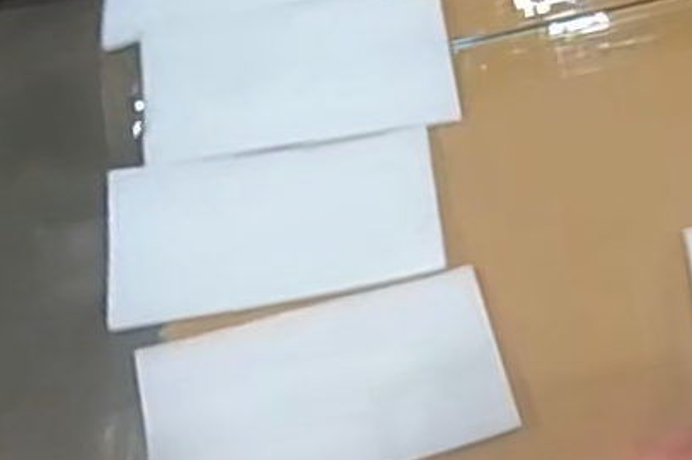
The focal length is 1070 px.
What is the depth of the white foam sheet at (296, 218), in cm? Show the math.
Opposite edges: (106, 255), (438, 200)
Actual size ≈ 14.6 cm
Size in pixels = sqrt((438 - 106)^2 + (255 - 200)^2) = 337 px
Depth = focal length * actual size / size in pixels = 1070 * 14.6 / 337 = 46.4 cm
